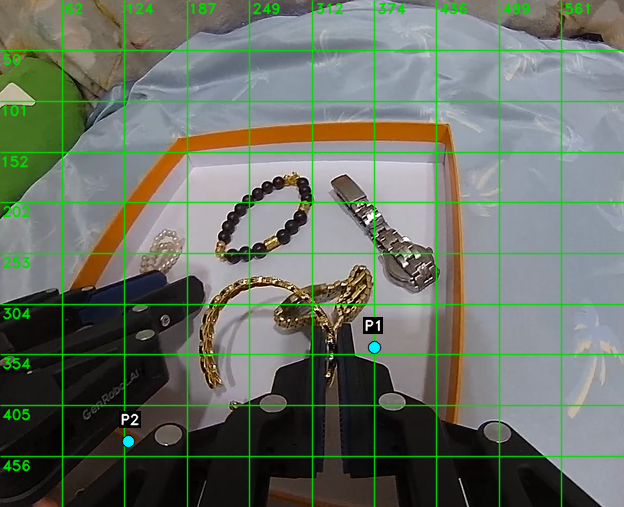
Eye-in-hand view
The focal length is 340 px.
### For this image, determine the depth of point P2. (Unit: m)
0.131 metres, roughly.

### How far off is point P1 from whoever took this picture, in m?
Looks like 0.143 metres.

